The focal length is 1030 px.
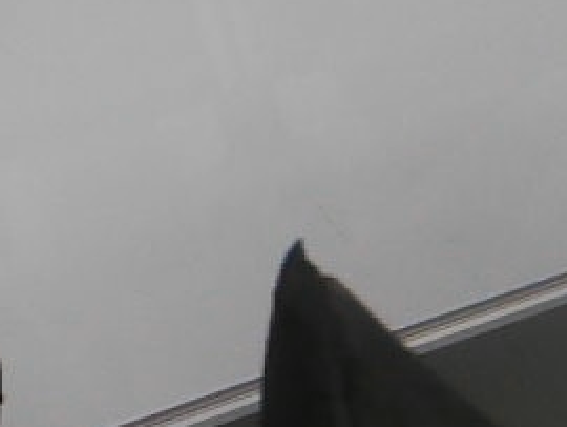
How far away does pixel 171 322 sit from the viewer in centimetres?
42.3

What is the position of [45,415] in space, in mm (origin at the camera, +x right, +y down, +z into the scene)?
(-97, 82, 419)

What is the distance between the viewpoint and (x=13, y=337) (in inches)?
15.45

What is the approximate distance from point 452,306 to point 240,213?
12.6 centimetres

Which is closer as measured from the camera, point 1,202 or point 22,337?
point 1,202

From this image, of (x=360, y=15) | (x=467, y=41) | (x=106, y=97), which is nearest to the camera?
(x=106, y=97)

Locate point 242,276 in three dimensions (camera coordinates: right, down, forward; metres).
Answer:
(-0.017, 0.026, 0.426)

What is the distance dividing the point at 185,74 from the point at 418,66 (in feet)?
0.317

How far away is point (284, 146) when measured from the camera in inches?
15.74

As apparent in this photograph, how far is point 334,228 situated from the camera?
43.2 cm

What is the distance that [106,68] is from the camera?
0.349m

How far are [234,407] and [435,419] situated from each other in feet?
1.229

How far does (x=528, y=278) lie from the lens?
0.494 metres

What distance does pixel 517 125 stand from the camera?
0.443m

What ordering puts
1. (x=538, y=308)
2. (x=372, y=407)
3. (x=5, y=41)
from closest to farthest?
(x=372, y=407), (x=5, y=41), (x=538, y=308)

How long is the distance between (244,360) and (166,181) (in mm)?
102

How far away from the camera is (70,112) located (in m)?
0.353

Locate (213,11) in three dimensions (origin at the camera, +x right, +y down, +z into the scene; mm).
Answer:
(-24, -70, 356)

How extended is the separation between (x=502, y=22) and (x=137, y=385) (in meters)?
0.207

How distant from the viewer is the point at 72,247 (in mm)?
383

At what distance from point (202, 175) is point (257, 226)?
3.7 cm

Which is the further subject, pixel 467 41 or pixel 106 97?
pixel 467 41
